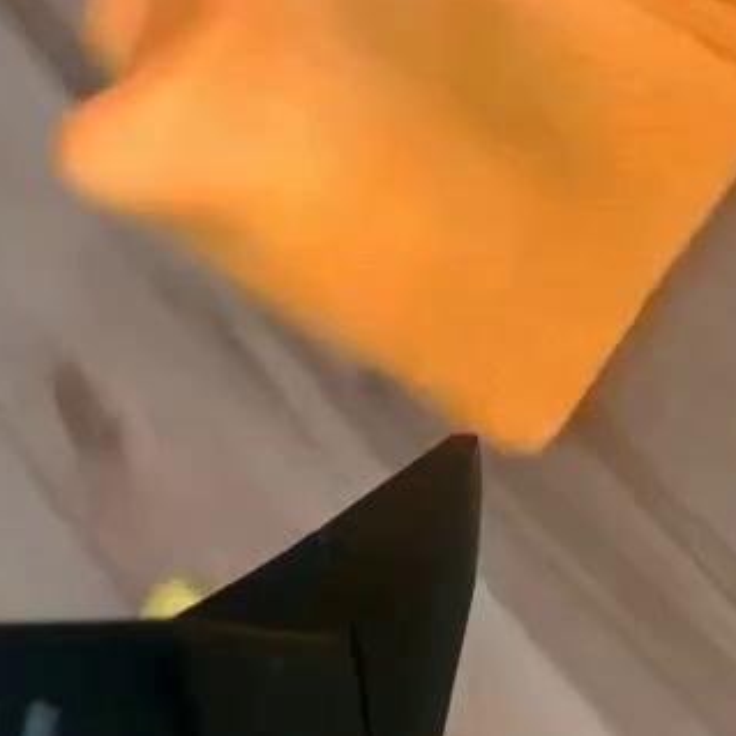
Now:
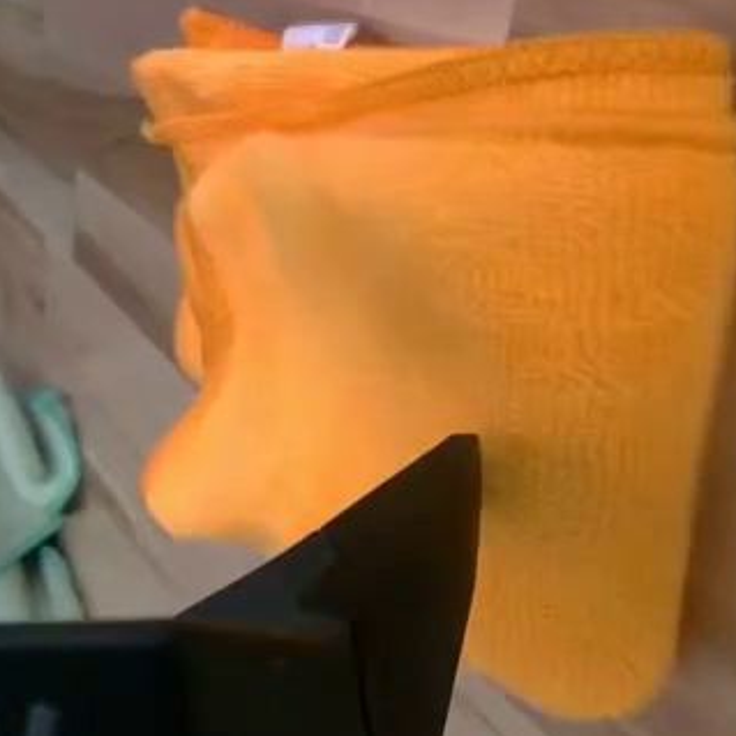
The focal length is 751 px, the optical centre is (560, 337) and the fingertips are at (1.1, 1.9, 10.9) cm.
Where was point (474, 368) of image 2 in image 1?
[543, 168]
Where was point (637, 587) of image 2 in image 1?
[559, 384]
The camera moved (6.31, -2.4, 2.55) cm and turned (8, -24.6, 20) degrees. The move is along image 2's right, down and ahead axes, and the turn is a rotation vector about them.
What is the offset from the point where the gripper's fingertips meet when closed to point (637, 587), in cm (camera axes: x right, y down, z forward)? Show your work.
In image 1: (559, 384)
Lens distortion: small
Corrected for the turn = (559, 384) rotated by (-8, 24.6, -20) degrees = (939, 437)
Parallax in x = 939 − 637 = 302 px
Pixels from centre = 939 − 560 = 379 px
Depth = (focal length × move right − pixels from centre × move ahead) / parallax = (751 × 6.31 − 379 × 2.55) / 302 = (4738.81 − 966.45) / 302 = 3772.36 / 302 = 12.5 cm
Right of the camera = (x − centre x) × depth / focal length = (637 − 560) × 12.5 / 751 = 1.3 cm
Down from the camera = (y − centre y) × depth / focal length = (587 − 337) × 12.5 / 751 = 4.2 cm
Offset = (right, down, depth) − fingertips = (1.3, 4.2, 12.5) − (1.1, 1.9, 10.9) = (0.2, 2.3, 1.6) cm
If I closed now, would that point be between the fingertips? no
